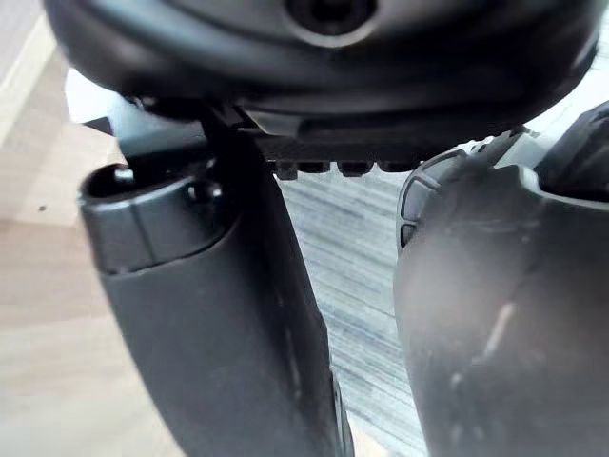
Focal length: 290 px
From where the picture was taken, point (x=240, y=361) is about 5.8 cm away.
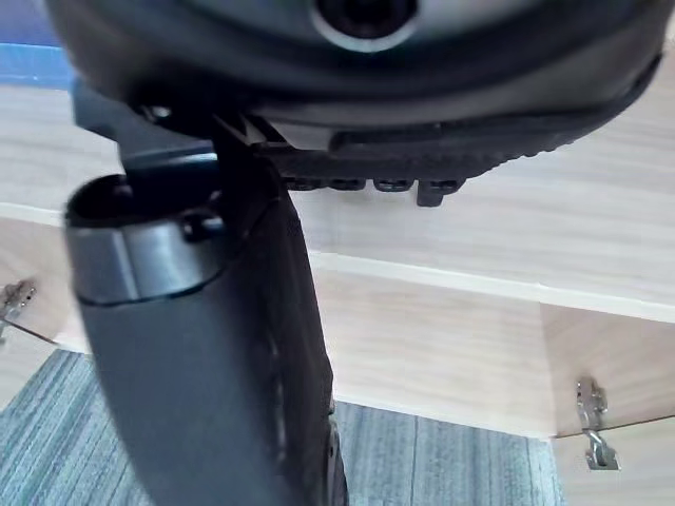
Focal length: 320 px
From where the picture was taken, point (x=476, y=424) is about 51.7 cm away.
